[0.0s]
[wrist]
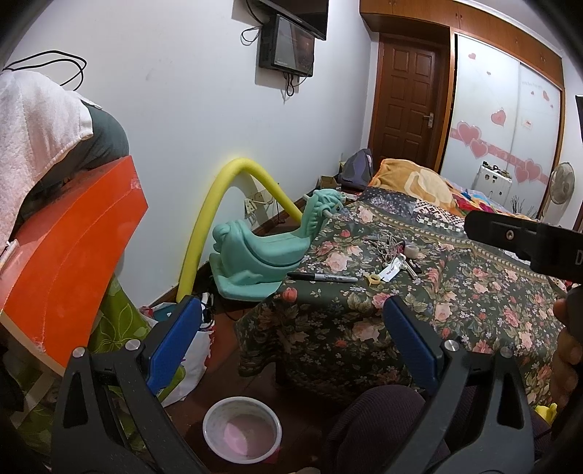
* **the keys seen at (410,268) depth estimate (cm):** 42.5
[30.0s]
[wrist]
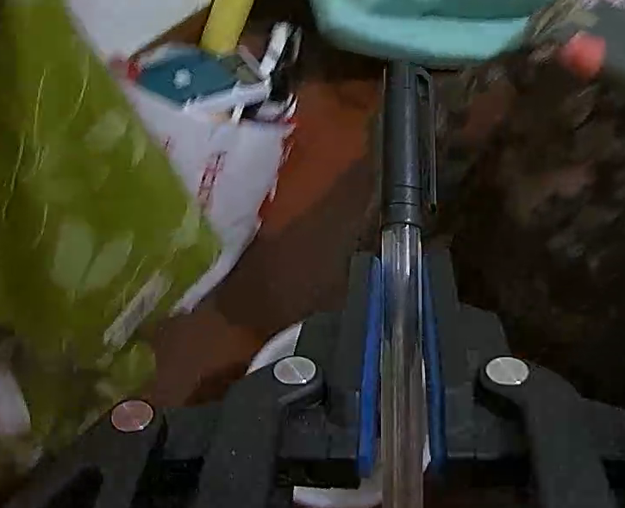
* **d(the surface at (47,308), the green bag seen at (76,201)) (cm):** 6.8
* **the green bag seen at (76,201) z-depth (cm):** 23.5
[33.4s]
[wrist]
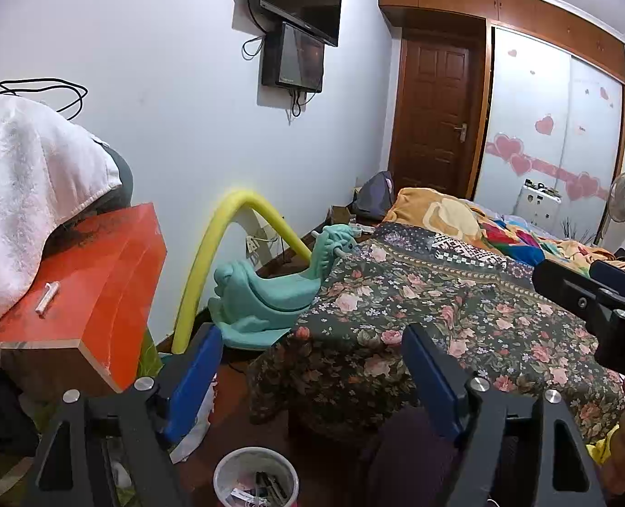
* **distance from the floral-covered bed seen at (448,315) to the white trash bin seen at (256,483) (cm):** 65.7
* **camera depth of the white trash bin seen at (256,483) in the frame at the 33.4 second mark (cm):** 55.3
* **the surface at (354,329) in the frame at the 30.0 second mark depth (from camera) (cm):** 9.9
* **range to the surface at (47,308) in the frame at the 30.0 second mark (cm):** 26.1
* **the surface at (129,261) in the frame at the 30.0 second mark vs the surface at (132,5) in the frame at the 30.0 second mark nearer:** surface at (129,261) in the frame at the 30.0 second mark
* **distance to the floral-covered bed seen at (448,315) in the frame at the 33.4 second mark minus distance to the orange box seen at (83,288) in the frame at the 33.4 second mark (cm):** 33.1
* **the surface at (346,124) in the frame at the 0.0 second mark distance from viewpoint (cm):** 209.7
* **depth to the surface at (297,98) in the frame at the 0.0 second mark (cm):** 118.7
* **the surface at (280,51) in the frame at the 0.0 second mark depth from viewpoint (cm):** 78.3
